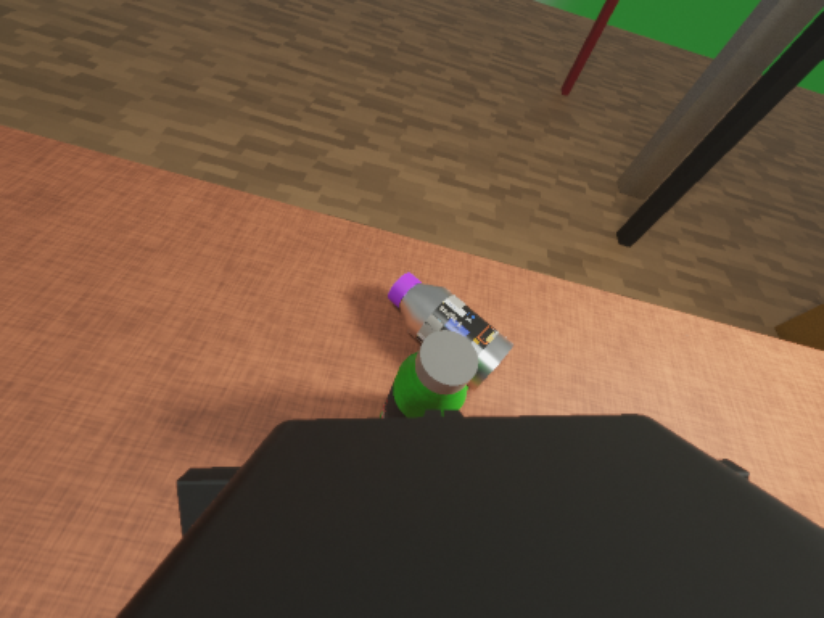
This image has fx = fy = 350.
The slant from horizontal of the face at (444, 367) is 0°.
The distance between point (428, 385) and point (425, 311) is 0.11m.
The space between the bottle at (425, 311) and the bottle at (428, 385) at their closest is 0.03m.
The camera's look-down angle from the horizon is 55°.
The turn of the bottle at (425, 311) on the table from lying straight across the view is 42°.
